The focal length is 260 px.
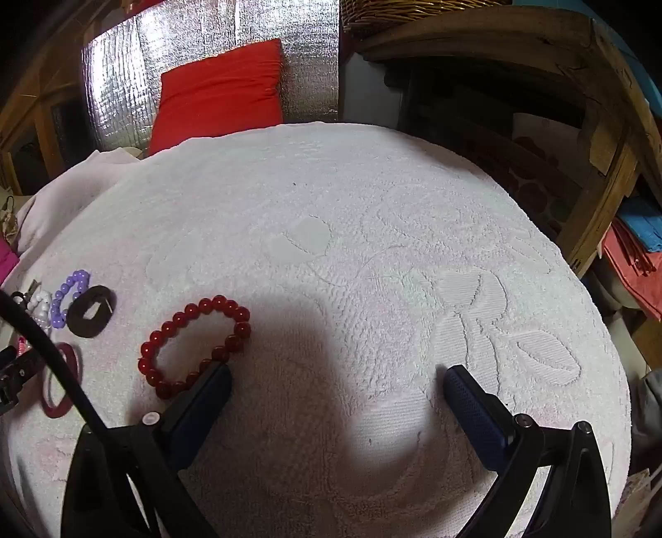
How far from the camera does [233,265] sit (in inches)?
6.15

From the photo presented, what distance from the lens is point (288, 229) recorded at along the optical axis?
0.594 feet

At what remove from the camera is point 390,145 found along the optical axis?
33.5 cm

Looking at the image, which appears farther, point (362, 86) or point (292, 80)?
point (362, 86)

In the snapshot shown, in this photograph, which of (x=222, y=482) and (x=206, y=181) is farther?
(x=206, y=181)

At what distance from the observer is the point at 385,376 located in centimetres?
10.9

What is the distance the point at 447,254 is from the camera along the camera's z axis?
0.541 feet

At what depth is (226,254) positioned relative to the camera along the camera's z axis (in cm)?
16.3

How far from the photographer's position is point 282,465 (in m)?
0.081

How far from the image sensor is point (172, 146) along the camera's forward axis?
0.495 m

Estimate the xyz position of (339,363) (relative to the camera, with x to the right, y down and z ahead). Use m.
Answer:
(0.002, 0.033, 0.113)

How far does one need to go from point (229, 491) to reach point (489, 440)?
0.099 metres

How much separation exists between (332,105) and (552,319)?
0.898 meters

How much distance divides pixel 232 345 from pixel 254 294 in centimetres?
3.5

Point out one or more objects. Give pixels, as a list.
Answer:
- red bead bracelet (194, 345)

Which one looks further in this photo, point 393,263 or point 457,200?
point 457,200

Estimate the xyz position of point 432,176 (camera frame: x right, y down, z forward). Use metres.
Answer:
(0.114, -0.135, 0.262)

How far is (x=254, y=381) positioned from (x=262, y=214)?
138 mm
